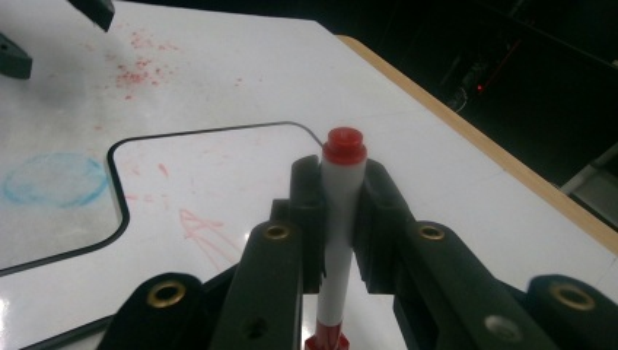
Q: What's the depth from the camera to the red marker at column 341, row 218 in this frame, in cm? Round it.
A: about 9 cm
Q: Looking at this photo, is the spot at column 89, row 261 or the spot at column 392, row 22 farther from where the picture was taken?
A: the spot at column 392, row 22
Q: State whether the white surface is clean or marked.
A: The white surface is marked with red and blue ink.
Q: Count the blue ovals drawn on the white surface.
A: One
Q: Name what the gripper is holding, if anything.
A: A white and red marker
